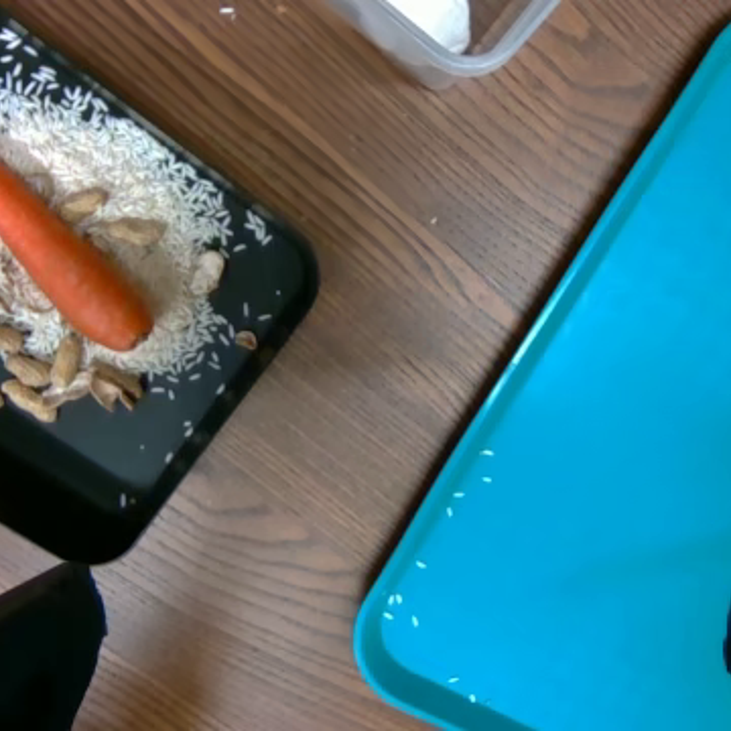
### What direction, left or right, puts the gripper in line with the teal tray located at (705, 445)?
right

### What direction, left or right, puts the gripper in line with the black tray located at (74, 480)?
left

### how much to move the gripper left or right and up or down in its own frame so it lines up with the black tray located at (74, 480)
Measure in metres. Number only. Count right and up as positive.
[-0.172, -0.123]

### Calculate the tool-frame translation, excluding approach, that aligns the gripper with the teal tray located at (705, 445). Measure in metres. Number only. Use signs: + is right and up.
[0.155, -0.121]

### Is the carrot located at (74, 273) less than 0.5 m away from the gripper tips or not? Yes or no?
Yes.

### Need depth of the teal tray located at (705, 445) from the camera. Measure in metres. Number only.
0.353

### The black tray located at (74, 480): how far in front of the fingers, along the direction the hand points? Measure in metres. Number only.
0.199

